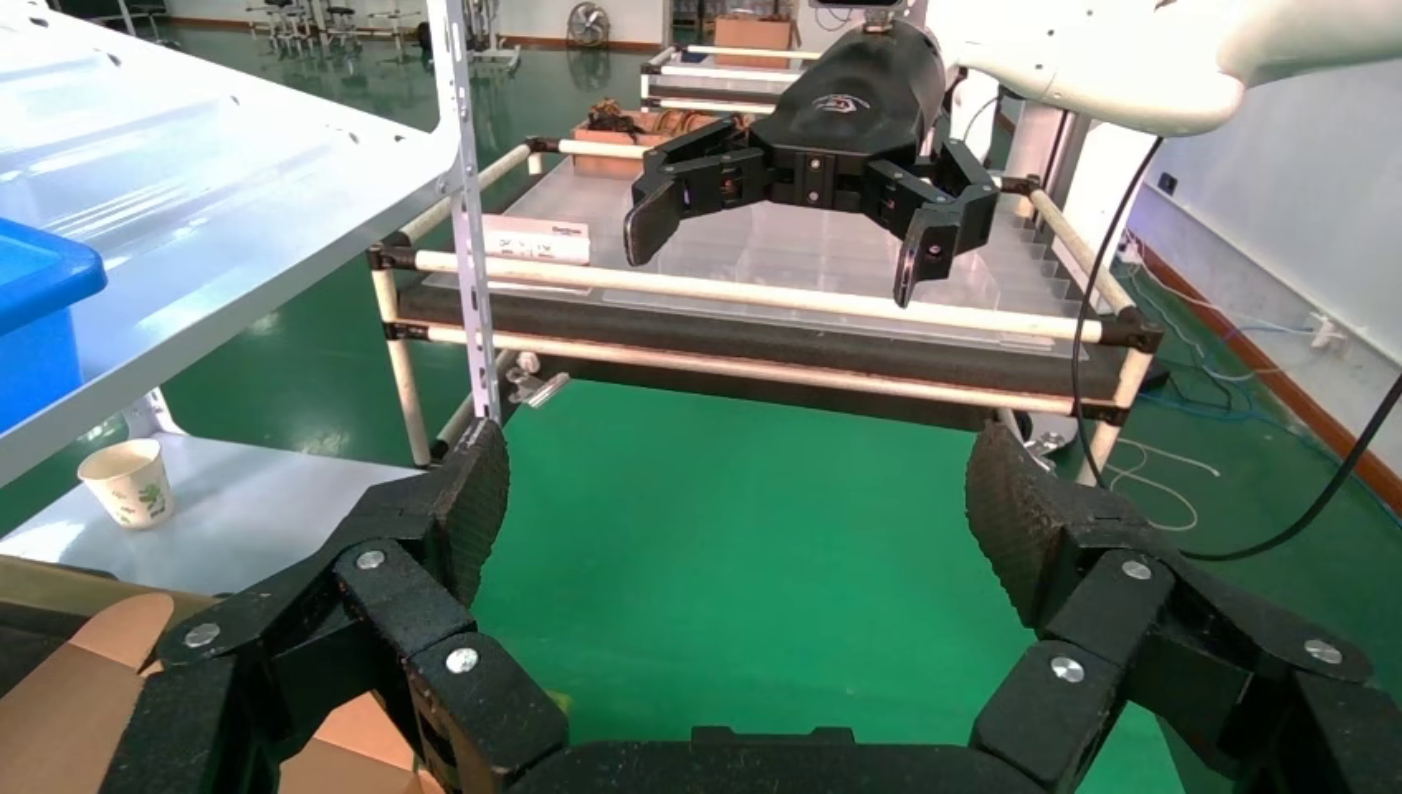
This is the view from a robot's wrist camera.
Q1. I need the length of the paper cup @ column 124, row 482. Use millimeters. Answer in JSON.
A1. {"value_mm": 99}

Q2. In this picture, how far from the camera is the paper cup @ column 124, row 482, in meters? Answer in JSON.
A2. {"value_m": 0.761}

